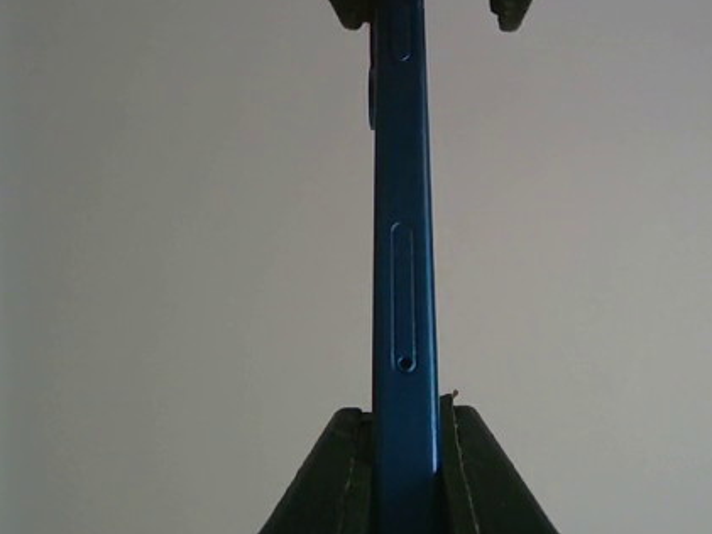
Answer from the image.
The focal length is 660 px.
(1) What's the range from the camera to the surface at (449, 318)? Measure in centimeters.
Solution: It's 58.0 centimeters away.
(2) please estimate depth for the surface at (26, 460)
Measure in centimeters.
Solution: Depth: 57.5 centimeters.
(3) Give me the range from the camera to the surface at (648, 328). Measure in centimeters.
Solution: Depth: 58.6 centimeters.
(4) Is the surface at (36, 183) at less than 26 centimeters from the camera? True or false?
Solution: false
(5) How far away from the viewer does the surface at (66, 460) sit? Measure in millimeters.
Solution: The surface at (66, 460) sits about 575 millimeters away.
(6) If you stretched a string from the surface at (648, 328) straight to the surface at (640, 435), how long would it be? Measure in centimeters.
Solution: They're about 9.5 centimeters apart.
